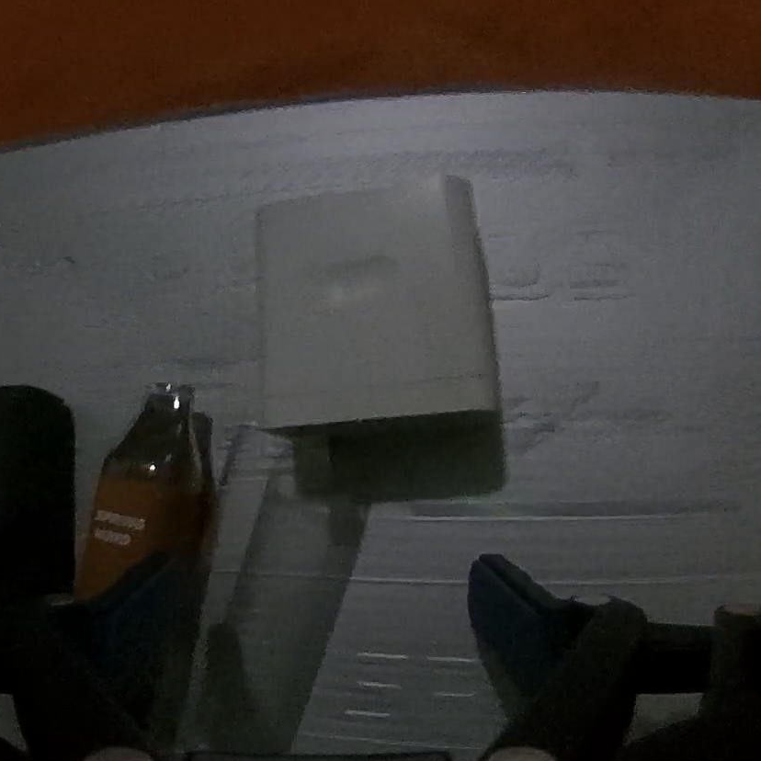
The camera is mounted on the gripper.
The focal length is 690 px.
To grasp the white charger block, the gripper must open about 52 mm.
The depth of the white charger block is 149 mm.
